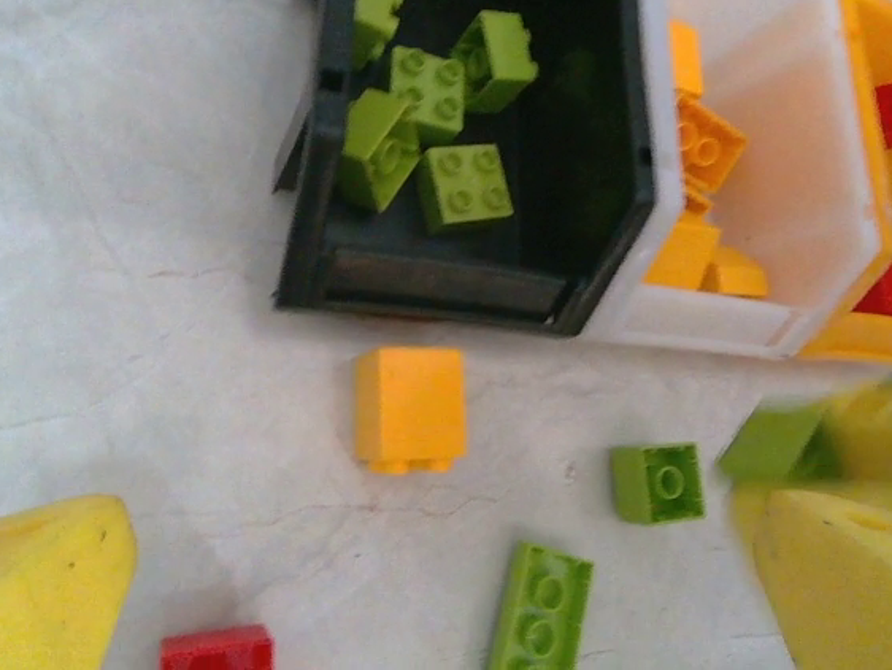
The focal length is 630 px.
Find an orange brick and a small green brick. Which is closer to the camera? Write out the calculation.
Orange brick: at (410, 408), depth ≈ 21.2 cm
Small green brick: at (657, 481), depth ≈ 25.8 cm
Compare the depths: 21.2 < 25.8
Closer: orange brick
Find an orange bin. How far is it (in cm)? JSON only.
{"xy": [881, 186], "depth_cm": 27.0}
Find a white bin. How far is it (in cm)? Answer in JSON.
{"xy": [765, 99], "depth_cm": 31.3}
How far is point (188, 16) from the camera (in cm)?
24.5
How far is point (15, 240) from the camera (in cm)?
20.3
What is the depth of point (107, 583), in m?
0.087
